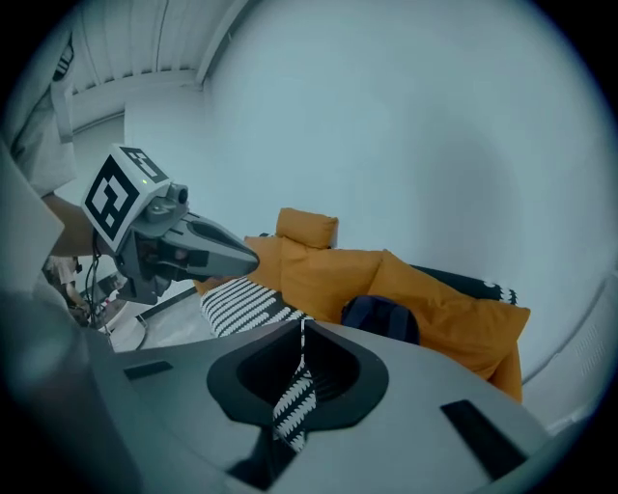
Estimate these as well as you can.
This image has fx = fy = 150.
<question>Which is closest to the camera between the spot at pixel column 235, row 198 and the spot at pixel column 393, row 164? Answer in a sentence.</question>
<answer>The nearer one is the spot at pixel column 393, row 164.</answer>
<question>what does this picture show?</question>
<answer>two grey grippers in front of an orange sofa that has patterned fabric and a dark bag on it, in a room with pale walls.</answer>
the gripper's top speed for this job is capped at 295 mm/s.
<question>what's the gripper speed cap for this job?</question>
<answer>it's capped at 295 mm/s.</answer>
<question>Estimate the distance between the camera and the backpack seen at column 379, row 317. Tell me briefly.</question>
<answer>Around 33.1 cm.</answer>
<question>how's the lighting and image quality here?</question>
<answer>it's a bit dim and soft with a cool bluish tint, and the fisheye lens leaves the corners black.</answer>
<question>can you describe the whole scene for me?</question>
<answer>a fisheye view from a gripper looks toward an orange sofa against a plain pale wall, with a dark bag and black and white patterned fabric on it. on the left, another grey handheld gripper with a black and white marker cube on top is being held out. the grey body of the camera's own gripper fills the bottom of the view, with some patterned fabric at its tip.</answer>
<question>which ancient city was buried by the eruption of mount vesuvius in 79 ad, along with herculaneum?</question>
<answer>pompeii</answer>
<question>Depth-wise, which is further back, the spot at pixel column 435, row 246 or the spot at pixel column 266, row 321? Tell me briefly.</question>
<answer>My answer is the spot at pixel column 266, row 321.</answer>
